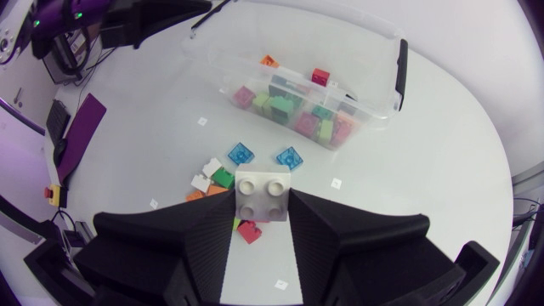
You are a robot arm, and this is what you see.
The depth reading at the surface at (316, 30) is 282 mm.
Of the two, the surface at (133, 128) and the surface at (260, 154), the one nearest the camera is the surface at (260, 154).
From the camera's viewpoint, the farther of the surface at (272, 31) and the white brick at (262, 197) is the surface at (272, 31).
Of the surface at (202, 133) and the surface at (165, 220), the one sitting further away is the surface at (202, 133).
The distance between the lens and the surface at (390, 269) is 35 mm.
